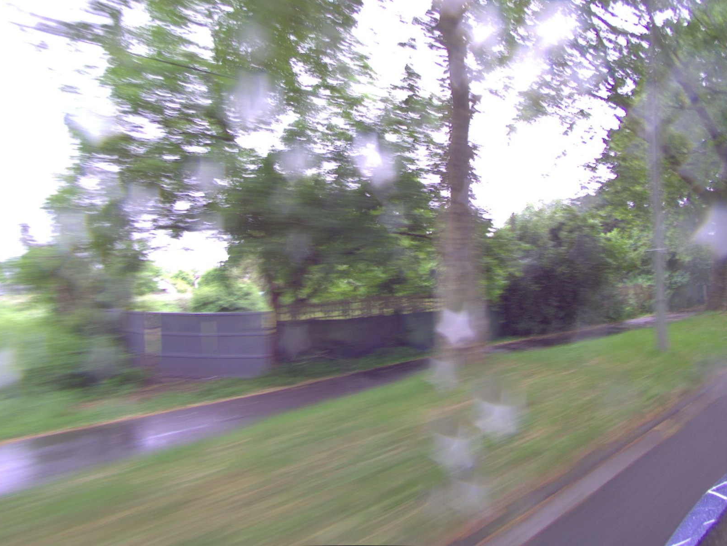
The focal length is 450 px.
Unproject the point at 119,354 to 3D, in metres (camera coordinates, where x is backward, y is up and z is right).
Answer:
(-12.78, -2.22, -6.93)

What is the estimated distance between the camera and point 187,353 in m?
13.1

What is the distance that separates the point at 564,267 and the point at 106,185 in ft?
49.3

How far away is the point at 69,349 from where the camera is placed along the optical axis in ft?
34.1

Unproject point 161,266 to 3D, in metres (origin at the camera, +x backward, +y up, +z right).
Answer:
(-40.34, 0.56, -18.11)

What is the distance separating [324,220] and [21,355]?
756 centimetres

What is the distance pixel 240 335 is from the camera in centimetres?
1273

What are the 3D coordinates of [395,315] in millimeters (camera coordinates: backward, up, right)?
(-14989, -1373, 1067)

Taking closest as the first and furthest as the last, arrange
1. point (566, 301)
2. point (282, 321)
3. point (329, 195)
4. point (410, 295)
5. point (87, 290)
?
point (282, 321) < point (329, 195) < point (410, 295) < point (87, 290) < point (566, 301)

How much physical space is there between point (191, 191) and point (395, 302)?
780 centimetres

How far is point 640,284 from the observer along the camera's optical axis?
27598 mm

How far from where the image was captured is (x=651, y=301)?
91.4 ft

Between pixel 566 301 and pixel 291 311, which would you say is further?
pixel 566 301

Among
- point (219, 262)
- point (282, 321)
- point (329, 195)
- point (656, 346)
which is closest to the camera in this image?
point (656, 346)

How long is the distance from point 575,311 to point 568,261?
3426 mm

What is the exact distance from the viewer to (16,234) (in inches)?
575

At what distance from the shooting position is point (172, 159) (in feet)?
42.5

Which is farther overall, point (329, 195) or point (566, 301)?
point (566, 301)

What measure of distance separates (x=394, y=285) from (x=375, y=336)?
11.8ft

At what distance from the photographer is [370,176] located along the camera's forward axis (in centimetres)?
1241

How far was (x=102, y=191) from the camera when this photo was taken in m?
11.1

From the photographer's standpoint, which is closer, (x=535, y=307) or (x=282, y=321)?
(x=282, y=321)

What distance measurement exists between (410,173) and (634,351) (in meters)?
7.20
